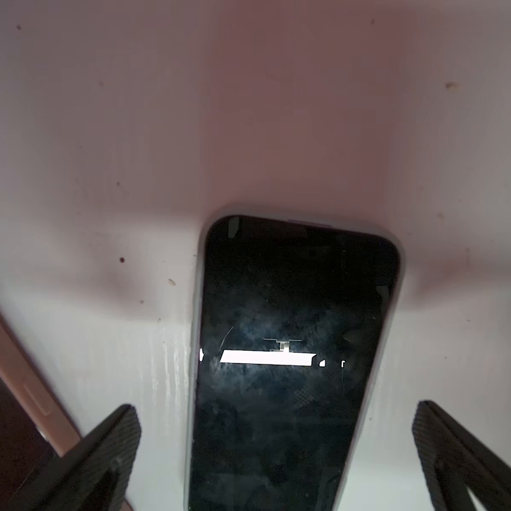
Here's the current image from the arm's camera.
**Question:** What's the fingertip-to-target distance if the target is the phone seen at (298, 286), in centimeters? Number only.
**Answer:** 4.3

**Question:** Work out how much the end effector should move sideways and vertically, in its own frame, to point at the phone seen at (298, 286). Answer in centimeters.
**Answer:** right: 0.8 / up: 2.6

